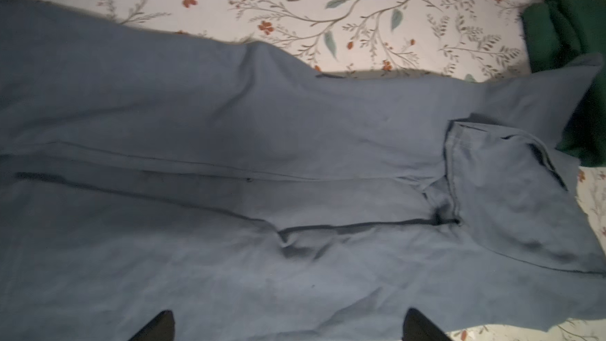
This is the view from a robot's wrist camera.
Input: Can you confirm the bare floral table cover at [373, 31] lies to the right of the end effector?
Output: Yep
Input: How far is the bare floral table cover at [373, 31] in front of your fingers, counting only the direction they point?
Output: 249 mm from the fingertips.
